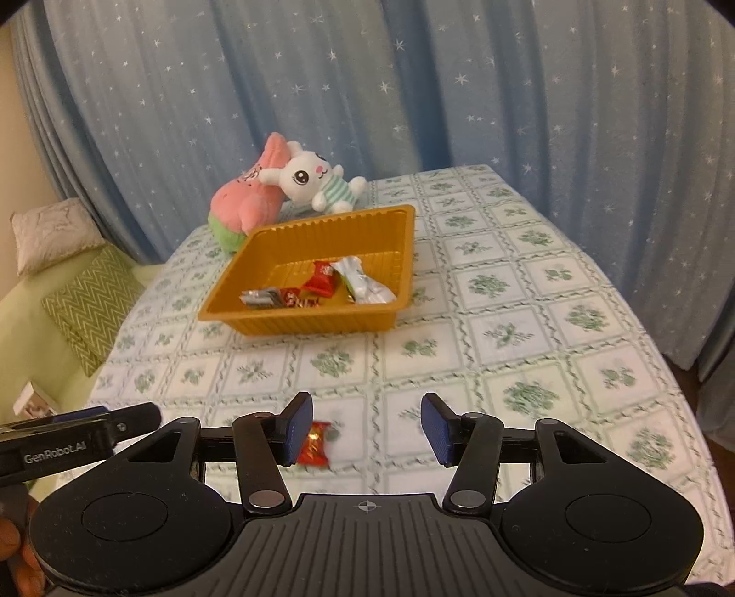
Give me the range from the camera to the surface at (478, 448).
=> The depth is 7.6 cm.
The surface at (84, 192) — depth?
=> The surface at (84, 192) sits about 105.9 cm away.
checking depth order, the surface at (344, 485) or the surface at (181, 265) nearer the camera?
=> The closer one is the surface at (344, 485).
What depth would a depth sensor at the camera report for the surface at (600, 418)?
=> Its depth is about 25.1 cm.
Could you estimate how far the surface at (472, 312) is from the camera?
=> Roughly 39.4 cm.
